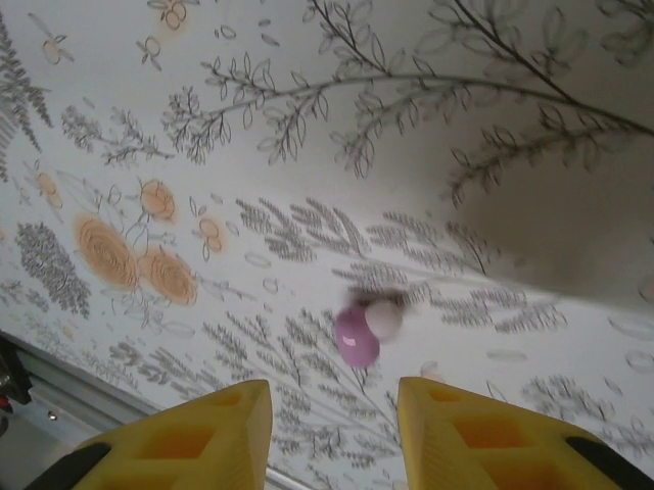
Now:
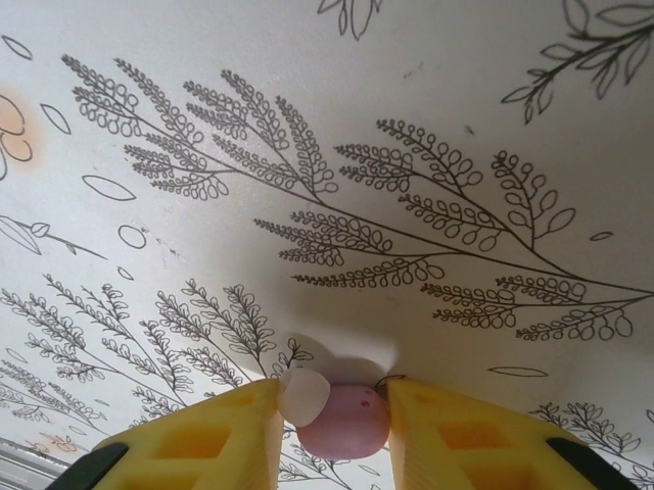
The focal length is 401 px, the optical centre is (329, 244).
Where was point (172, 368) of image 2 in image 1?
[297, 368]
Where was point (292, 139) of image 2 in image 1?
[343, 226]
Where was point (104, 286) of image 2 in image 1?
[257, 316]
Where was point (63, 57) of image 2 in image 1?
[236, 200]
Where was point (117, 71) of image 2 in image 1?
[259, 203]
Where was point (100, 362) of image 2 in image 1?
[256, 367]
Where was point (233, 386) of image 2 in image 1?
[334, 379]
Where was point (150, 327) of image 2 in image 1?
[283, 340]
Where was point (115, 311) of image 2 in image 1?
[263, 332]
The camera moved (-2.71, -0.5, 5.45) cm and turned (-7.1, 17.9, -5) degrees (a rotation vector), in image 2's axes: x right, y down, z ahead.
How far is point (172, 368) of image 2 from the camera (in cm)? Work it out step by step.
In image 1: (297, 368)
Lens distortion: small
Without the rotation = (297, 368) rotated by (7.1, -17.9, 5) degrees = (157, 314)
Shift in y = 314 − 368 = -54 px
Pixels from centre = 314 − 244 = 70 px
Depth = (focal length × move down − pixels from centre × move ahead) / shift = (401 × (-0.5) − 70 × 5.45) / (-54) = (-200.5 − 381.5) / (-54) = -582 / (-54) = 10.8 cm
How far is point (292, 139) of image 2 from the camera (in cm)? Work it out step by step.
In image 1: (343, 226)
Lens distortion: small
Without the rotation = (343, 226) rotated by (7.1, -17.9, 5) degrees = (218, 169)
Shift in x = 218 − 292 = -74 px
Pixels from centre = 218 − 329 = -111 px
Depth = (focal length × move right − pixels from centre × move ahead) / shift = (401 × (-2.71) − (-111) × 5.45) / (-74) = (-1086.71 − (-604.95)) / (-74) = -481.76 / (-74) = 6.5 cm
